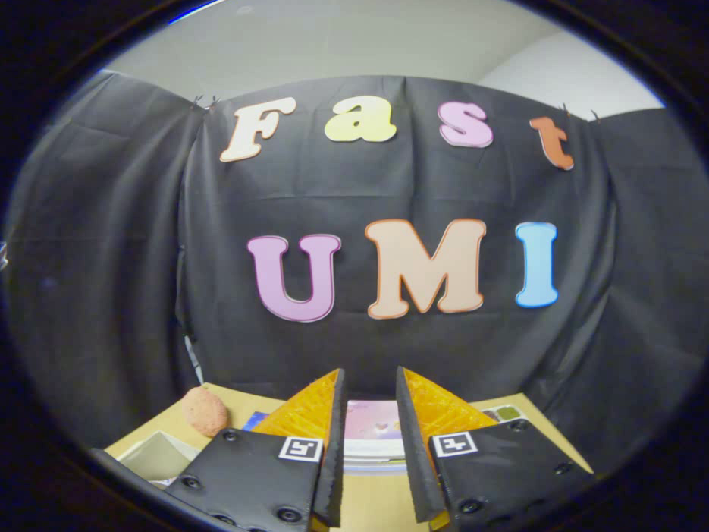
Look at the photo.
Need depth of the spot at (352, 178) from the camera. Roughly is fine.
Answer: 29 inches
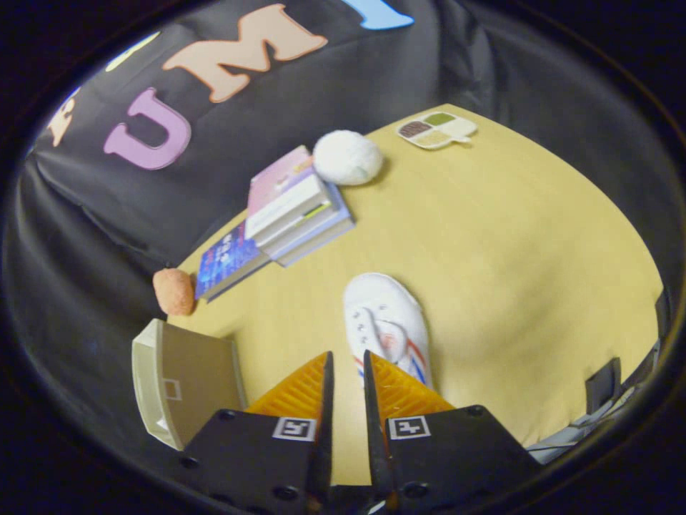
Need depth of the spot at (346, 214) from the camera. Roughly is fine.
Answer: 15 inches
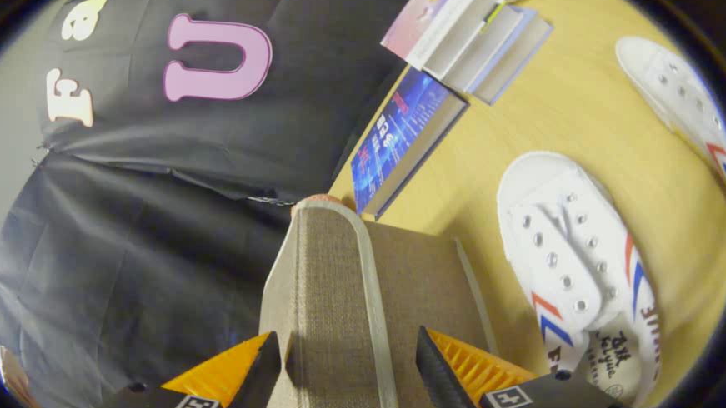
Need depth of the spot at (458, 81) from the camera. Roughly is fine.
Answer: 11 inches
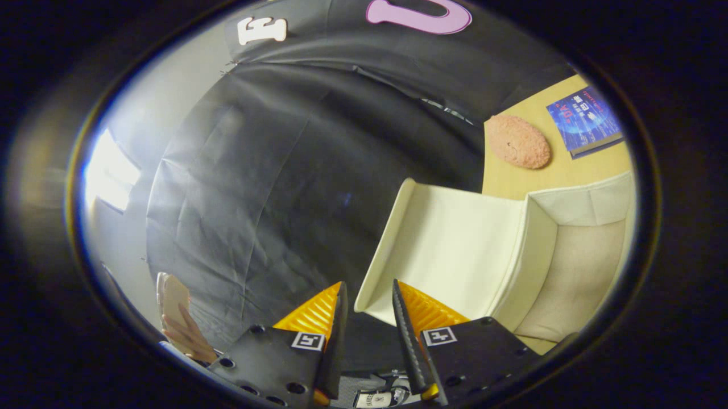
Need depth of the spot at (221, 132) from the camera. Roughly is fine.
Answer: 19 inches
